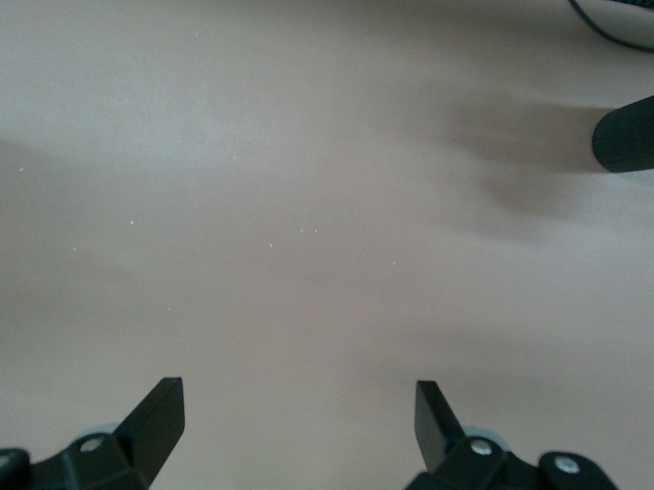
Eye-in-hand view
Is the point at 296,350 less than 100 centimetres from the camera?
yes
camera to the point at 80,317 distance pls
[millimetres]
635 millimetres.
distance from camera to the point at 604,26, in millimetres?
I'd estimate 578 millimetres.
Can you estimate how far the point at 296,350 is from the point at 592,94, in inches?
About 23.6 inches, straight-line.
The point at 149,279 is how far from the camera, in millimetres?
Roughly 627 millimetres from the viewpoint.
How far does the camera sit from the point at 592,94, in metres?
It's roughly 0.589 metres from the lens.
